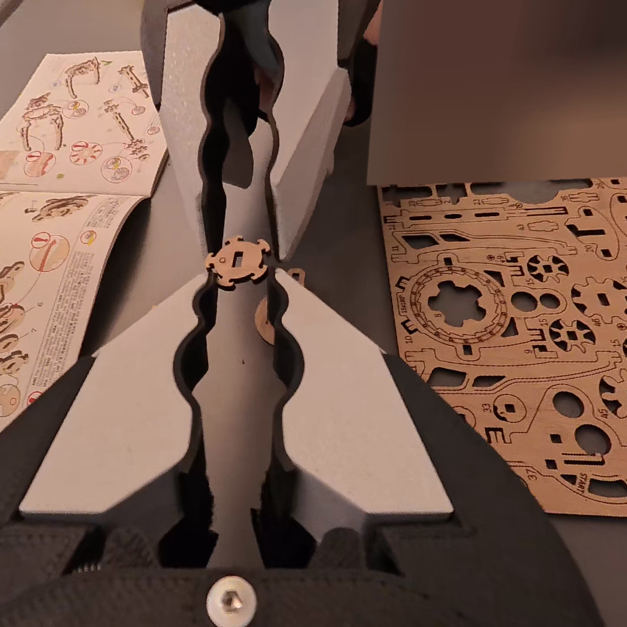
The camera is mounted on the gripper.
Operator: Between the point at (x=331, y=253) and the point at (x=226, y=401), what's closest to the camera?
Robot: point at (x=226, y=401)
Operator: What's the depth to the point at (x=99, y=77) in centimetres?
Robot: 29.9
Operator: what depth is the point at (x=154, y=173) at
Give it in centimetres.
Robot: 24.3
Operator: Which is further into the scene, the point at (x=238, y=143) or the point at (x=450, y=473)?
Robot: point at (x=238, y=143)
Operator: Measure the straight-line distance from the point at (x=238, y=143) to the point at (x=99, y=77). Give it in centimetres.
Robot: 20.2
